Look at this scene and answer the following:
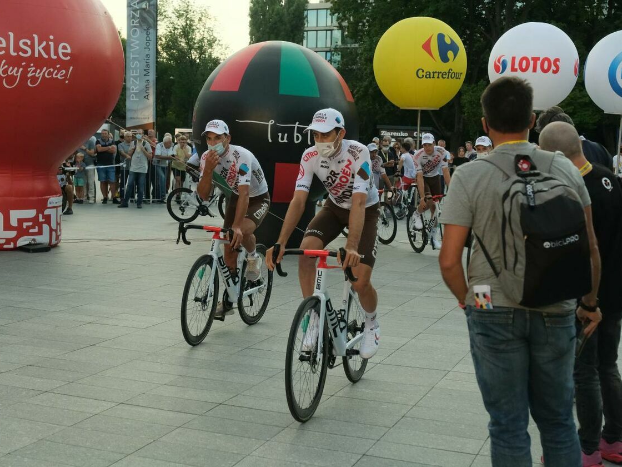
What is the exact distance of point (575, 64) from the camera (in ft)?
52.3

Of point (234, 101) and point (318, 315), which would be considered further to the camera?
point (234, 101)

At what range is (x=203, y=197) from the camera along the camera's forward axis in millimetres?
7568

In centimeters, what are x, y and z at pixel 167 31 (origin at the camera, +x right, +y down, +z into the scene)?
(-1321, -1860, 7751)

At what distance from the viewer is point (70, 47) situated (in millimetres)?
11917

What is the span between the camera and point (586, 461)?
14.5 feet

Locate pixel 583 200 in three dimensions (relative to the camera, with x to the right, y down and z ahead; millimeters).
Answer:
(1140, -138, 3494)

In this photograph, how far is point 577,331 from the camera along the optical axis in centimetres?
439

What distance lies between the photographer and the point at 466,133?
45268mm

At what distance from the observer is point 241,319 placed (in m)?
8.28

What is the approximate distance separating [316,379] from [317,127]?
5.69 feet

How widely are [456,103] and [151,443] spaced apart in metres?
39.3

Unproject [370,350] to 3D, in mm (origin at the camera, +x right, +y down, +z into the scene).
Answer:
(427, 844, 6049)

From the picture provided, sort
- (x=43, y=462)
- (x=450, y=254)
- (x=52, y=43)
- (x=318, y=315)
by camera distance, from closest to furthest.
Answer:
1. (x=450, y=254)
2. (x=43, y=462)
3. (x=318, y=315)
4. (x=52, y=43)

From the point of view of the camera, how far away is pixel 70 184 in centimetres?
1858

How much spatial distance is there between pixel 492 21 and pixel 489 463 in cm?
3871

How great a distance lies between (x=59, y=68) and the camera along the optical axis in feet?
38.9

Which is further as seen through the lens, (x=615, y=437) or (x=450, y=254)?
(x=615, y=437)

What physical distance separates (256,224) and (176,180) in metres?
15.0

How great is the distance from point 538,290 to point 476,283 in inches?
10.9

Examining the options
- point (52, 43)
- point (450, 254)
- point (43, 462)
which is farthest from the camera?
point (52, 43)

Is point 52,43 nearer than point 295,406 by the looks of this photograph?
No

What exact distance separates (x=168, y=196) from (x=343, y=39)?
175 feet
